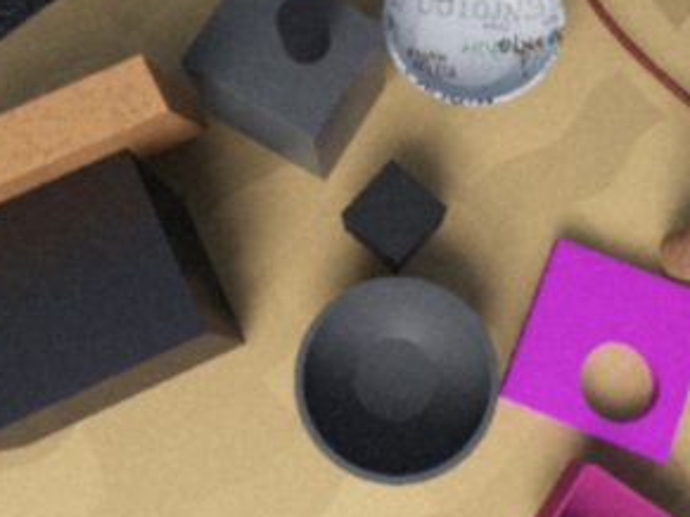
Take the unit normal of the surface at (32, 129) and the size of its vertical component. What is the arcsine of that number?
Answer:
71°
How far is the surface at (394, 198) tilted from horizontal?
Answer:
0°
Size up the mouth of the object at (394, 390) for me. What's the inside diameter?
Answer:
0.078 m
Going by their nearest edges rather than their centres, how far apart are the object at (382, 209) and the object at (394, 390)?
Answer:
0.007 m
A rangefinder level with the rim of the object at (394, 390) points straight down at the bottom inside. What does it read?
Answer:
0.033 m
